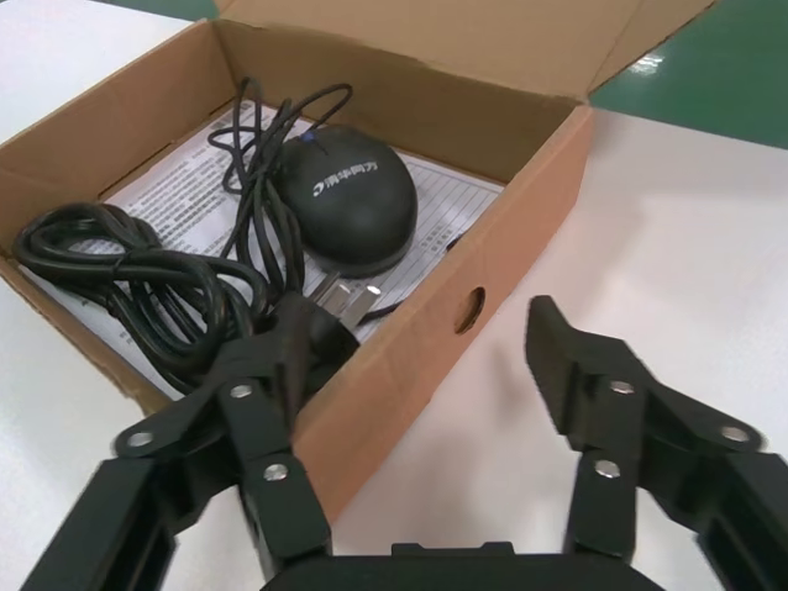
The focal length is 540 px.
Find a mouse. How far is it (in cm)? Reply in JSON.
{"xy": [342, 180], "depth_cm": 23.7}
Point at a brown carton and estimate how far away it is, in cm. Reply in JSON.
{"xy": [473, 75], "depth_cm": 25.0}
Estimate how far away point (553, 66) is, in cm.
24.0
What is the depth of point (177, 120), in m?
0.331
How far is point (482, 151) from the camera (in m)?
0.278
